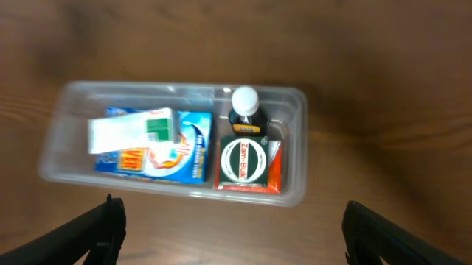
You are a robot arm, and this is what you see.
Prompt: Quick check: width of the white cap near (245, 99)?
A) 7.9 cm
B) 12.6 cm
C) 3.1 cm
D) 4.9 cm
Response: C

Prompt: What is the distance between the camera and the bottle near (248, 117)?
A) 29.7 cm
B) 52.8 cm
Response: A

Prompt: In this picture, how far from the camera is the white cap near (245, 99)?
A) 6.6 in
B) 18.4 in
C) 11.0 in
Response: C

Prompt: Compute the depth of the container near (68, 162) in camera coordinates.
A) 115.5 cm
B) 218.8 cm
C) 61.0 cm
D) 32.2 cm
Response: D

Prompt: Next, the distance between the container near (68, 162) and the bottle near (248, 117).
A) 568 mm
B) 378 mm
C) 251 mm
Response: C

